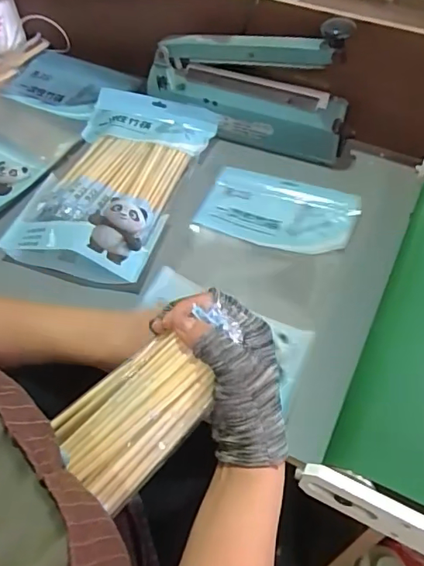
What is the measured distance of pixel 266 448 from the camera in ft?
1.147

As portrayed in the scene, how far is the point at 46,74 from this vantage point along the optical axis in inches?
33.01

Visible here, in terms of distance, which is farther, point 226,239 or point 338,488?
point 226,239

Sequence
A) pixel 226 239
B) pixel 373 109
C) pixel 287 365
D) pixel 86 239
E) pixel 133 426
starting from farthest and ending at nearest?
1. pixel 373 109
2. pixel 226 239
3. pixel 86 239
4. pixel 287 365
5. pixel 133 426

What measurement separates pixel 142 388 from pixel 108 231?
0.281 m

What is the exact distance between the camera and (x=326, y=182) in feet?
2.297

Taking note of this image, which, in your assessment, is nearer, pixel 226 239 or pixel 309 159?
pixel 226 239

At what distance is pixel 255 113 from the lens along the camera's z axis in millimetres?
729

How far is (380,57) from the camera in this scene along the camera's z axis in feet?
2.211

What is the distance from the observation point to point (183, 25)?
0.737 metres

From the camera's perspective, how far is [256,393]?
1.129ft

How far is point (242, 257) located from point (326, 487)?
31.1 centimetres

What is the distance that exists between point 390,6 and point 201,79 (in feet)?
0.955

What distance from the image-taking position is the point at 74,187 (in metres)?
0.650

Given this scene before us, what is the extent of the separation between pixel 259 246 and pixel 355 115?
0.885ft

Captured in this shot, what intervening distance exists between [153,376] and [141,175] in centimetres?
40.2

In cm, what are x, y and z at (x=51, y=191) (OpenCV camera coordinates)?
(-21.1, -12.1, 66.1)

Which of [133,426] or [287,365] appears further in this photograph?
[287,365]

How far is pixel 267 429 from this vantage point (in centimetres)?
35.1

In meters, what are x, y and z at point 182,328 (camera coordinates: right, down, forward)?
(-0.021, 0.032, 0.357)

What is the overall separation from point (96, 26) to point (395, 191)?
54.4 centimetres

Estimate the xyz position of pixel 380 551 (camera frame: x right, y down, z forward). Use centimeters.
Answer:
(24.1, 38.5, 73.2)

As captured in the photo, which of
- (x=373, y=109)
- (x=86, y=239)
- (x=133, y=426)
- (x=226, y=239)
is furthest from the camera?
(x=373, y=109)
